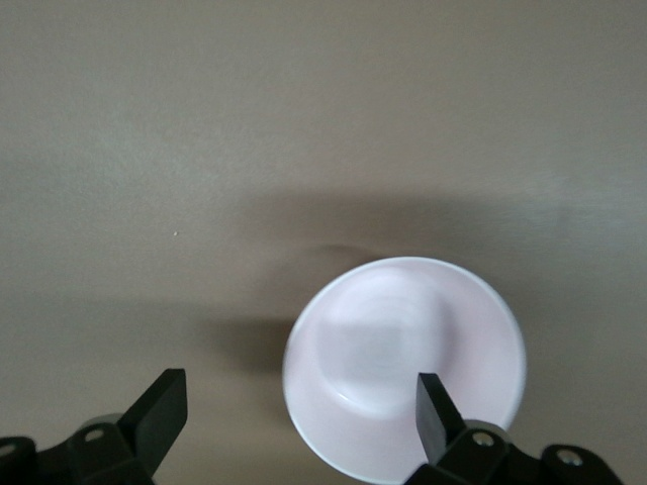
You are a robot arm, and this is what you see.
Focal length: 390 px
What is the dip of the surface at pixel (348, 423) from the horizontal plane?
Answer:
66°
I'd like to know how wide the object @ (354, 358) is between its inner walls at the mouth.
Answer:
4.6 inches
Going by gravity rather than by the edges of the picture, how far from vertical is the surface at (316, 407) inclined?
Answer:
26°
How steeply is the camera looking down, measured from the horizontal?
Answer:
83°
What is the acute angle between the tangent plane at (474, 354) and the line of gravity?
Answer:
28°
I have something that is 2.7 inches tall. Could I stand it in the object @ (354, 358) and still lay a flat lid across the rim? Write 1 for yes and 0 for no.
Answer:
0
